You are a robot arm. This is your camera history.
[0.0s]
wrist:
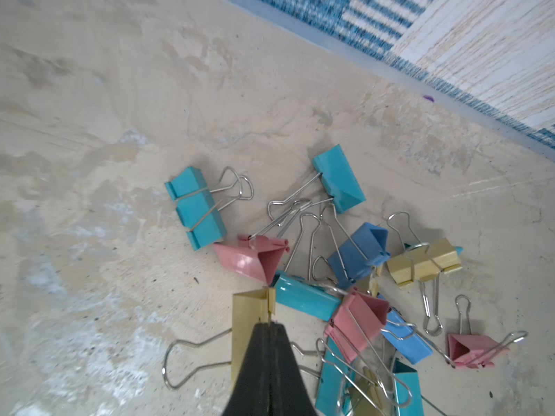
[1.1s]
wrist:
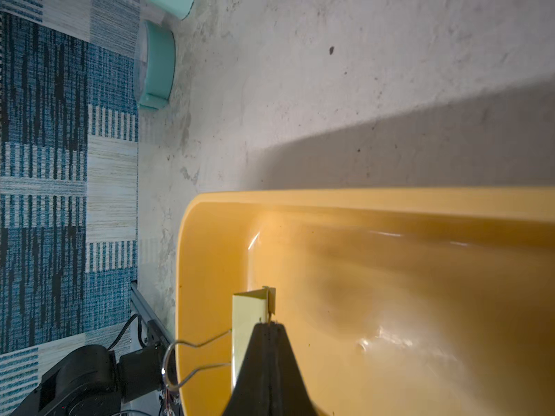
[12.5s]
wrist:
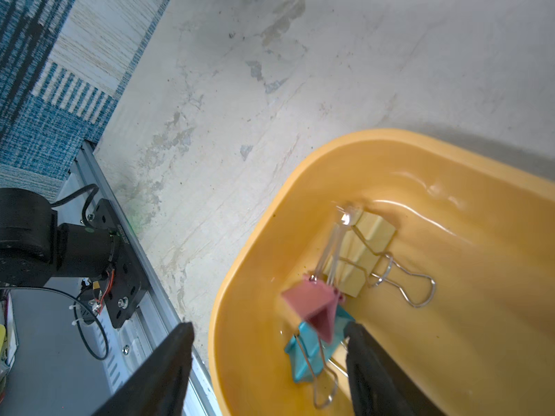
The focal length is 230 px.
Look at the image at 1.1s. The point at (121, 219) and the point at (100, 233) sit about 6 centimeters from each other.
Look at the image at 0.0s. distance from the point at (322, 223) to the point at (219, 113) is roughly 12 centimeters
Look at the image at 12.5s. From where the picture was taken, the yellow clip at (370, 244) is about 15 centimeters away.
